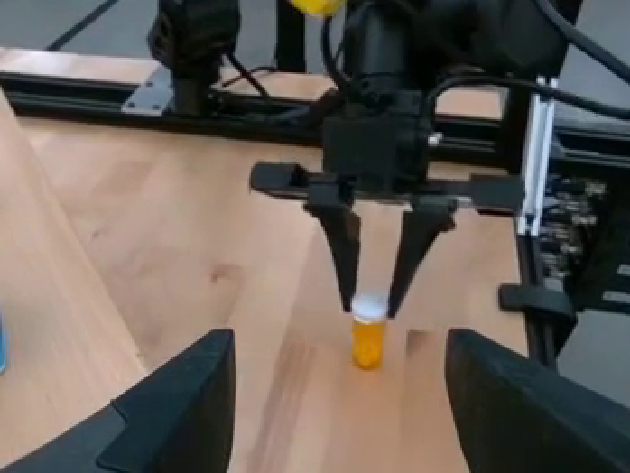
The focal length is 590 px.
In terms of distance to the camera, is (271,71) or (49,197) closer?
(49,197)

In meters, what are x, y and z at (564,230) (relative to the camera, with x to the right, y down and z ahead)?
(0.287, -0.007, 0.692)

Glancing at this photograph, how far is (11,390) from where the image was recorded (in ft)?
0.79

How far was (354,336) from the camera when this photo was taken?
1.388ft

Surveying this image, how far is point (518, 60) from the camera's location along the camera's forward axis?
333mm

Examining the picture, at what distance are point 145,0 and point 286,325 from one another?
139.09 inches

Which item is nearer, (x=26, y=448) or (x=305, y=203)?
(x=26, y=448)

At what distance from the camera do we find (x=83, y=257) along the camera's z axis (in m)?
0.31

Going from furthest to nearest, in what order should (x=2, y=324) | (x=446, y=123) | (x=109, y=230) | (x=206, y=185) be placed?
(x=446, y=123)
(x=206, y=185)
(x=109, y=230)
(x=2, y=324)

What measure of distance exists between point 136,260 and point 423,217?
27.3cm

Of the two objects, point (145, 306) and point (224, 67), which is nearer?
point (145, 306)

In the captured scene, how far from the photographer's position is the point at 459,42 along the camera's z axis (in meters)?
0.34

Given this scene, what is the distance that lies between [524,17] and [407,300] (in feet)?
0.79

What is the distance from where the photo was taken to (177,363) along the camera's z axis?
3.43 inches

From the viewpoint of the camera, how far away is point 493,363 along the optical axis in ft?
0.30

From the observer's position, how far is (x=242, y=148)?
670 mm

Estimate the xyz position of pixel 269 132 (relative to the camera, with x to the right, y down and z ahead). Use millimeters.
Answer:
(-53, -118, 671)

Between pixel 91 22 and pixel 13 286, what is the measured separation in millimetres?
3343

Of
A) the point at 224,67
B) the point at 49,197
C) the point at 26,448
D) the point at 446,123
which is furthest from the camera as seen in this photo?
the point at 224,67

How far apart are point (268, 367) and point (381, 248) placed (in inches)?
6.54

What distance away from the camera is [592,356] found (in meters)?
1.57

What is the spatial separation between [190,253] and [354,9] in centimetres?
25.8

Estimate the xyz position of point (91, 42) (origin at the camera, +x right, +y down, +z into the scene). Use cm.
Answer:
(-117.3, -101.3, 302.4)
